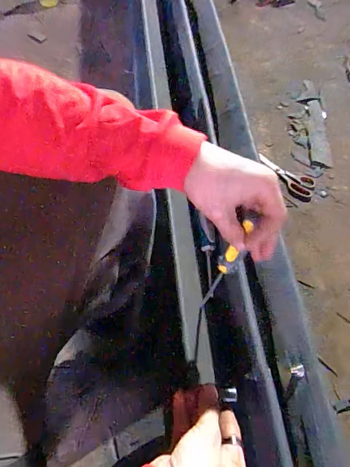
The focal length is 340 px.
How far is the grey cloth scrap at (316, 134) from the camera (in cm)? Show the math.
Opposite edges: (312, 99), (322, 167)
Real span ≈ 21.0 cm
Span in pixels = √((322 - 312)² + (167 - 99)²) = 69 px
Distance = focal length · real span / span in pixels = 340 · 21.0 / 69 = 103.5 cm
